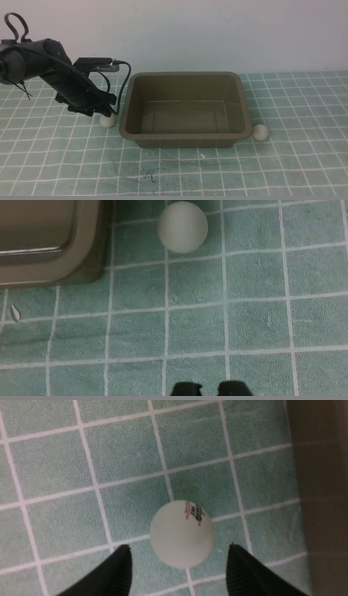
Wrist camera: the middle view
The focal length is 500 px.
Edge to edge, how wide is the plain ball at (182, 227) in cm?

4

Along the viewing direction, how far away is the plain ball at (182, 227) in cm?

38

